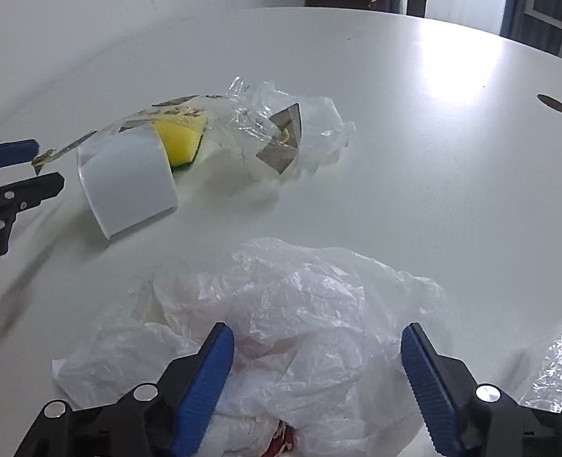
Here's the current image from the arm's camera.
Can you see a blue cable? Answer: No
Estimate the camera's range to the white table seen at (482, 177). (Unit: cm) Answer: 23.0
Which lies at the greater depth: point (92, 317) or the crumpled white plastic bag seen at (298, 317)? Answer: point (92, 317)
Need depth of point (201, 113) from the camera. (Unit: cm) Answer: 20.6
